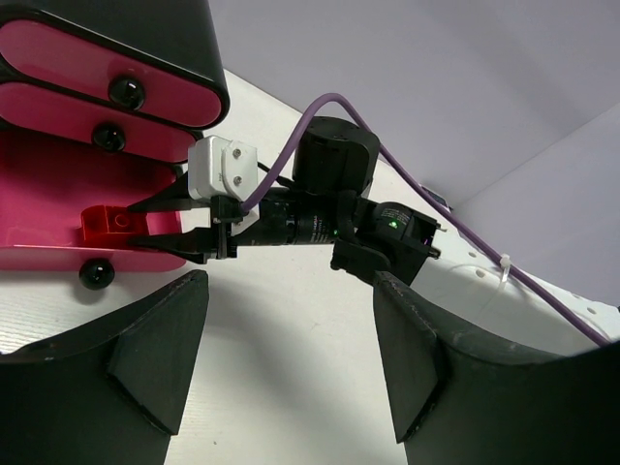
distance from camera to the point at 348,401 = 0.494 metres
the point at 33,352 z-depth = 0.070 metres
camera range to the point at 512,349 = 0.073 metres
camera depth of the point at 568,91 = 0.827 metres
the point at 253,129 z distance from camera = 0.682 metres
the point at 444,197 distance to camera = 1.090 metres
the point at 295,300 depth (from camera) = 0.532 metres
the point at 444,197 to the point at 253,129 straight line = 0.647 metres
